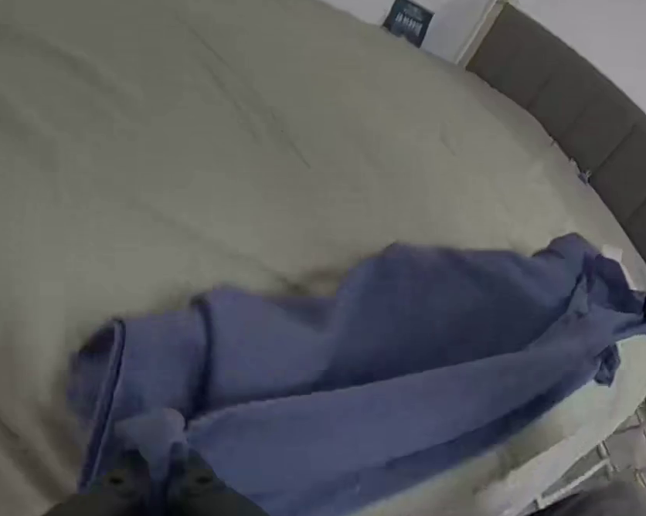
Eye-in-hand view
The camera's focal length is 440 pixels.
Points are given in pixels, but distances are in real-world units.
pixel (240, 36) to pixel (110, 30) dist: 8 in
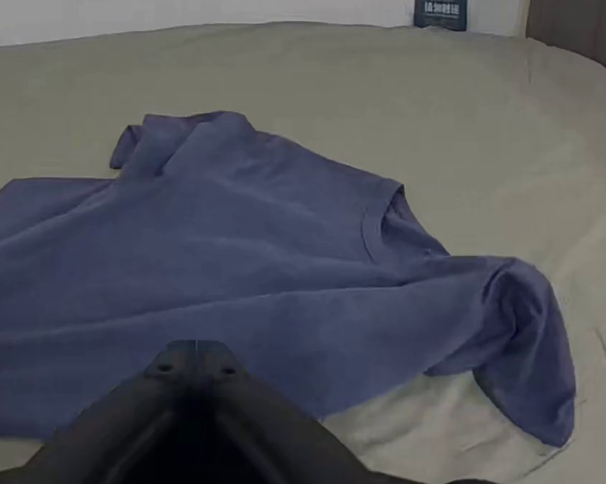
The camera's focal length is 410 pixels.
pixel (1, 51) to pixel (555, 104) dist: 52 in
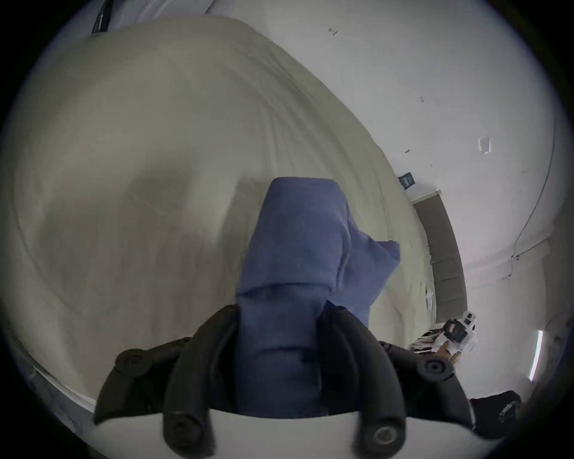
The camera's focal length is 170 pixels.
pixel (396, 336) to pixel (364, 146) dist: 25 in
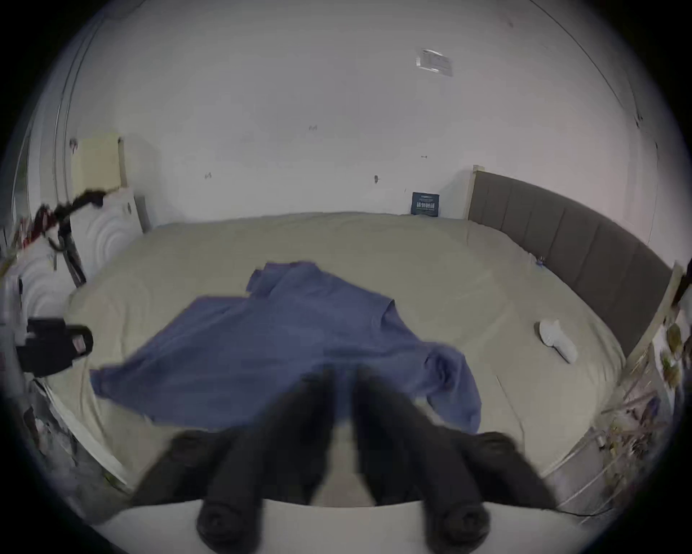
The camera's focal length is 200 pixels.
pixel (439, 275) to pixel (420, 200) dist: 31 in
